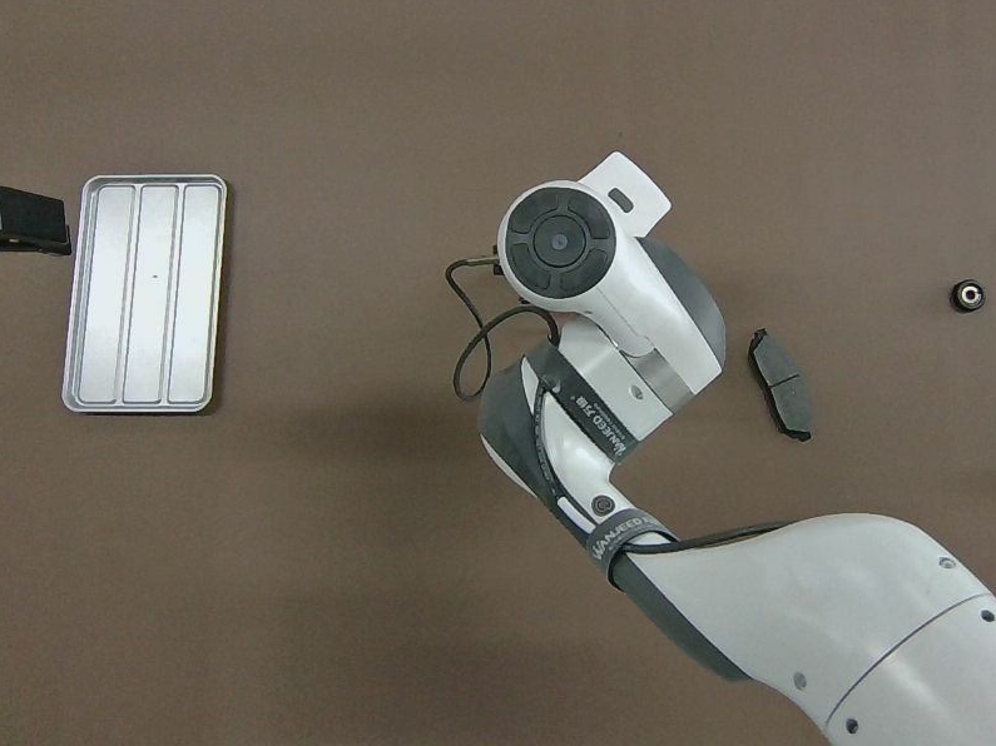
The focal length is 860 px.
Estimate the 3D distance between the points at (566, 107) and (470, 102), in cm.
10.2
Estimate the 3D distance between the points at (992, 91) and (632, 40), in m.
0.389
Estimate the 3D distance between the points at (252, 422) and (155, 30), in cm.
43.7
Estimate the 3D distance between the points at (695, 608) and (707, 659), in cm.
2.7
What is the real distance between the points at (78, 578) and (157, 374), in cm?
20.5
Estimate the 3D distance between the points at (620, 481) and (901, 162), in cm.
44.0
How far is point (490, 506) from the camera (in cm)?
85.1
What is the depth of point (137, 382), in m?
0.853
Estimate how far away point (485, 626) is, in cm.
83.5
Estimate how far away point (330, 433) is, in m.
0.857
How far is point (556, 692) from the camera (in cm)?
82.4
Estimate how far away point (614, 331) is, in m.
0.549
